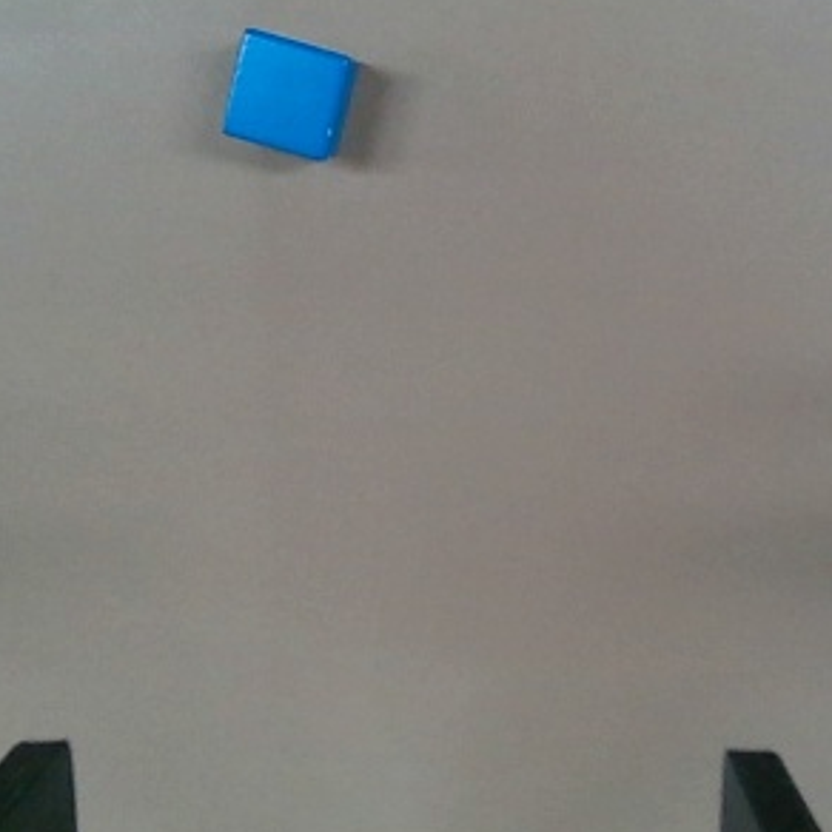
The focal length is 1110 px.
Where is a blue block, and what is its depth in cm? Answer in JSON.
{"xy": [289, 98], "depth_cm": 50.6}
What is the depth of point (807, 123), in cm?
55.7
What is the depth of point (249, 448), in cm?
59.8
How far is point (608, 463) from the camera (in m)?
0.598
